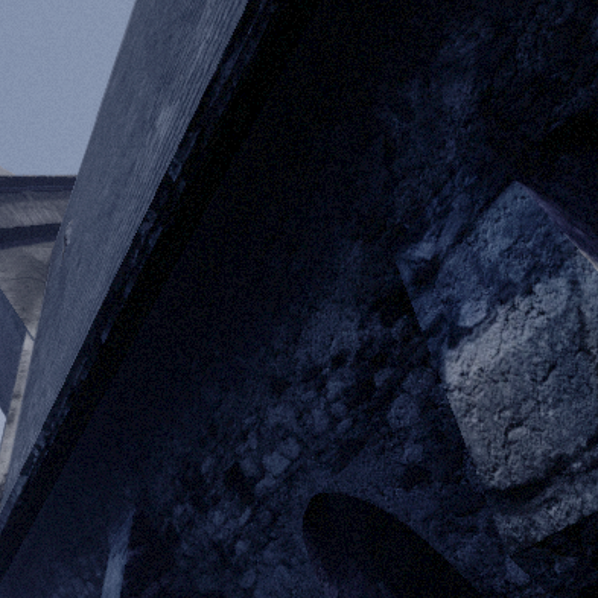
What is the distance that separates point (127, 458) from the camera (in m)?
4.52

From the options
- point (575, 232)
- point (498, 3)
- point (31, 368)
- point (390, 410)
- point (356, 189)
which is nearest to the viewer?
point (575, 232)

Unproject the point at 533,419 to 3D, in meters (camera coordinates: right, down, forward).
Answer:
(0.72, 0.37, 1.56)

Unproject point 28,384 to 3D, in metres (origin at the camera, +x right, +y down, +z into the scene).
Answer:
(-5.04, 1.57, 8.87)

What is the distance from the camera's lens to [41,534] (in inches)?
234

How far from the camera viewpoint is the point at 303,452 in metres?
3.33

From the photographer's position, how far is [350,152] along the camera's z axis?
262 centimetres

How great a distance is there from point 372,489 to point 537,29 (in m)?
2.59

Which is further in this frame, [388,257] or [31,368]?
[31,368]

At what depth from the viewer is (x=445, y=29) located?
2232 mm

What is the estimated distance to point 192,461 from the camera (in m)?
4.00

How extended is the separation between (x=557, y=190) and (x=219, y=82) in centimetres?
165

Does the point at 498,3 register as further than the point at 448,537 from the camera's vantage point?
No

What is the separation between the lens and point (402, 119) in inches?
95.9

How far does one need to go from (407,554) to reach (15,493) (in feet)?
11.8

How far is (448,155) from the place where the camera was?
2.37 meters

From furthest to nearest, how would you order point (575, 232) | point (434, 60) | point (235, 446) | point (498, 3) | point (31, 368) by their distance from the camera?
point (31, 368) > point (235, 446) > point (434, 60) > point (498, 3) > point (575, 232)

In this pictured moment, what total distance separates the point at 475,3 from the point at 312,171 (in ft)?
3.63

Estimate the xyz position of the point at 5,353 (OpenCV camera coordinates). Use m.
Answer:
(-6.75, 1.25, 10.88)

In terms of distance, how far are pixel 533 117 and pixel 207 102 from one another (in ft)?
5.00

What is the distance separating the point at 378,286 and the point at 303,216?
61 cm

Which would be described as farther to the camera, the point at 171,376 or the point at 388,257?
the point at 171,376

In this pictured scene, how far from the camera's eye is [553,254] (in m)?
1.70
